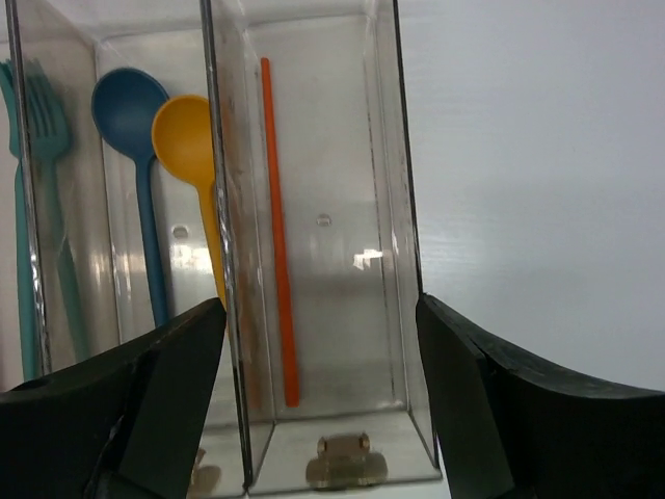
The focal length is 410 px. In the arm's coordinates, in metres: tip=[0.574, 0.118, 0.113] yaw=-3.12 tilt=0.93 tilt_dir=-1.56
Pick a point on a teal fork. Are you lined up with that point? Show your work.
Teal fork: at (22, 285)
Where the gripper would land, going straight down: (323, 295)
Offset right in the picture ≈ -0.165 m
Offset up in the picture ≈ 0.008 m
Picture right, in the arm's axes = (cos(yaw), sin(yaw)) = (cos(-3.12), sin(-3.12)) = (-1.000, -0.022)
Picture up, in the arm's axes = (-sin(yaw), cos(yaw)) = (0.022, -1.000)
Move = offset right × picture right + offset up × picture up = -0.165 × (-1.000, -0.022) + 0.008 × (0.022, -1.000) = (0.165, -0.004) m
Goal = tip + move = (0.574, 0.118) + (0.165, -0.004) = (0.739, 0.114) m
Length of the move = √(0.165² + (-0.004)²) = 0.165 m
Lined up (within 0.02 m)? 0.165 ≥ 0.02, so no
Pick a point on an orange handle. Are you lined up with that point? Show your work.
Orange handle: at (289, 363)
Where the gripper would land, going straight down: (323, 295)
Offset right in the picture ≈ -0.020 m
Offset up in the picture ≈ -0.038 m
Picture right, in the arm's axes = (cos(yaw), sin(yaw)) = (cos(-3.12), sin(-3.12)) = (-1.000, -0.022)
Picture up, in the arm's axes = (-sin(yaw), cos(yaw)) = (0.022, -1.000)
Move = offset right × picture right + offset up × picture up = -0.020 × (-1.000, -0.022) + (-0.038) × (0.022, -1.000) = (0.019, 0.038) m
Goal = tip + move = (0.574, 0.118) + (0.019, 0.038) = (0.593, 0.156) m
Length of the move = √(0.019² + 0.038²) = 0.042 m
Lined up (within 0.02 m)? 0.042 ≥ 0.02, so no
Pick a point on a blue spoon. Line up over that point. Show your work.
Blue spoon: at (128, 98)
Where the gripper would land, going straight down: (323, 295)
Offset right in the picture ≈ -0.100 m
Offset up in the picture ≈ 0.103 m
Picture right, in the arm's axes = (cos(yaw), sin(yaw)) = (cos(-3.12), sin(-3.12)) = (-1.000, -0.022)
Picture up, in the arm's axes = (-sin(yaw), cos(yaw)) = (0.022, -1.000)
Move = offset right × picture right + offset up × picture up = -0.100 × (-1.000, -0.022) + 0.103 × (0.022, -1.000) = (0.102, -0.101) m
Goal = tip + move = (0.574, 0.118) + (0.102, -0.101) = (0.676, 0.017) m
Length of the move = √(0.102² + (-0.101)²) = 0.144 m
Already lined up (within 0.02 m)? 0.144 ≥ 0.02, so no
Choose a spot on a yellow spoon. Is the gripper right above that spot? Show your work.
Yellow spoon: at (181, 125)
Where the gripper would land, going straight down: (323, 295)
Offset right in the picture ≈ -0.073 m
Offset up in the picture ≈ 0.090 m
Picture right, in the arm's axes = (cos(yaw), sin(yaw)) = (cos(-3.12), sin(-3.12)) = (-1.000, -0.022)
Picture up, in the arm's axes = (-sin(yaw), cos(yaw)) = (0.022, -1.000)
Move = offset right × picture right + offset up × picture up = -0.073 × (-1.000, -0.022) + 0.090 × (0.022, -1.000) = (0.075, -0.088) m
Goal = tip + move = (0.574, 0.118) + (0.075, -0.088) = (0.649, 0.030) m
Length of the move = √(0.075² + (-0.088)²) = 0.116 m
Lined up (within 0.02 m)? 0.116 ≥ 0.02, so no
